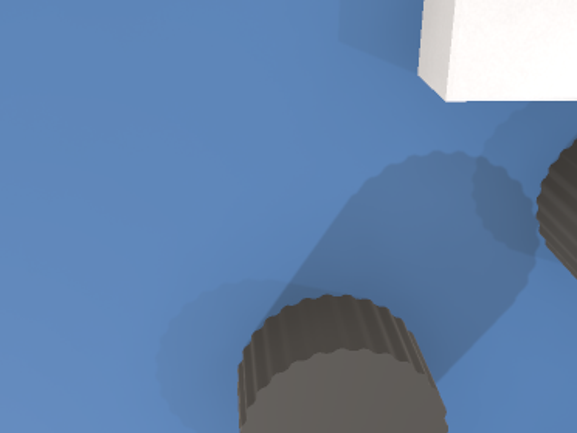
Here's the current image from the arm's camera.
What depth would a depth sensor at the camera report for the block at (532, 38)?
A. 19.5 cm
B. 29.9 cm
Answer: A.
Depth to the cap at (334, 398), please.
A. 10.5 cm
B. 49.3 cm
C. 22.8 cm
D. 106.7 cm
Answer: C.
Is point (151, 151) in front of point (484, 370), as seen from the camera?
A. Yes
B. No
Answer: A.
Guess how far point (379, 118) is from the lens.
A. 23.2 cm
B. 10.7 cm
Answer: A.
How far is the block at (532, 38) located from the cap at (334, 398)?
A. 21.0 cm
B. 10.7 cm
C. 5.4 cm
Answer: B.
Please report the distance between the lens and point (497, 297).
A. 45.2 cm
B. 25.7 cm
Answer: B.
